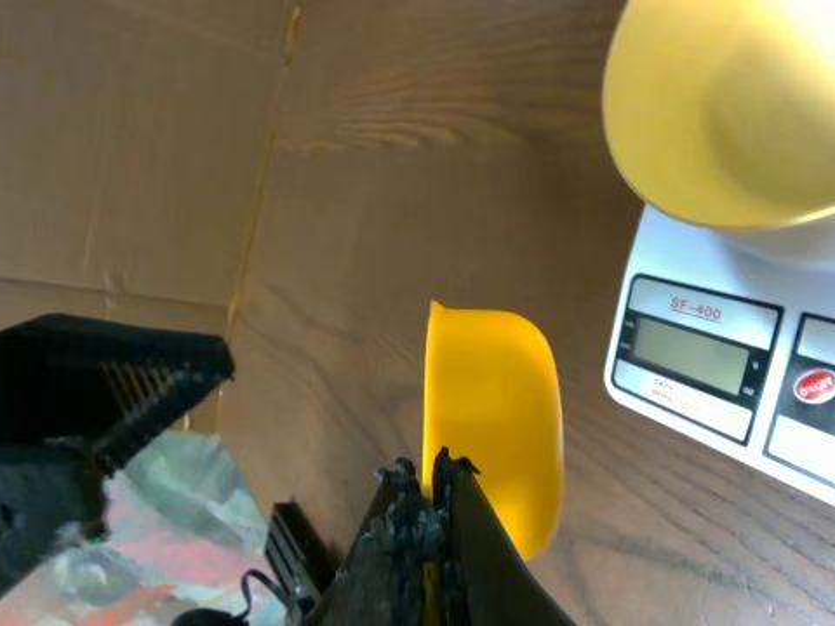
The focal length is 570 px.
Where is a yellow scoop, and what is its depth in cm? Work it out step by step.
Location: (493, 392)
Edges: (425, 430), (561, 430)
Span in the image = 561 - 425 = 136 px
Actual span ~ 2.8 cm
Depth = focal length * actual span / span in the image = 570 * 2.8 / 136 = 11.7 cm
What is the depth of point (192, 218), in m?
0.836
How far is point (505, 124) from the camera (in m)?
0.388
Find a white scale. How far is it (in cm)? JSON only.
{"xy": [790, 359], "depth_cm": 20.2}
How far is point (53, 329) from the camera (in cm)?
20.4
